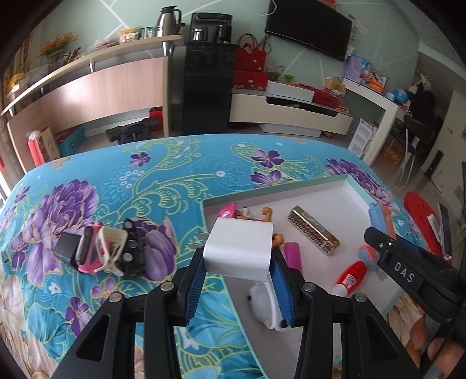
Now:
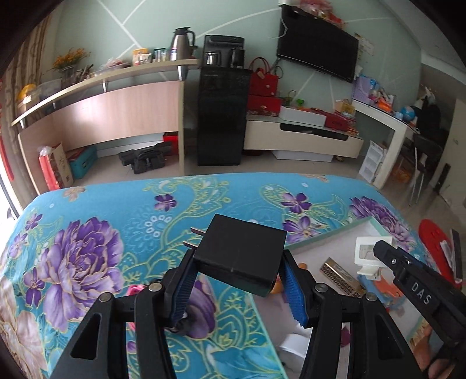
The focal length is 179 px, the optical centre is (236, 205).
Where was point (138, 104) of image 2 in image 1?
[124, 82]
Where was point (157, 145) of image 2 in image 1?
[143, 121]
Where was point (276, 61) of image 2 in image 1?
[264, 38]
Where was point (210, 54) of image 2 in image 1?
[197, 31]
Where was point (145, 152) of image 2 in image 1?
[130, 126]
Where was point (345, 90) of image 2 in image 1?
[336, 68]
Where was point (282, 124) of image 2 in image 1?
[268, 98]
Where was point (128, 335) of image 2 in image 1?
[94, 279]
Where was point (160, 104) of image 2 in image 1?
[146, 80]
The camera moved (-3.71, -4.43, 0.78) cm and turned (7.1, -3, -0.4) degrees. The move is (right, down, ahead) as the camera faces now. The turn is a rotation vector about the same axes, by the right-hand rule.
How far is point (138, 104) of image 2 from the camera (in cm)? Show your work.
Same point in image 1: (124, 82)
Lens distortion: too large to triangulate
Depth ≈ 99.0 cm
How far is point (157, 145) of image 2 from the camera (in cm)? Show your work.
Same point in image 1: (143, 121)
Lens distortion: too large to triangulate
Depth ≈ 117.2 cm
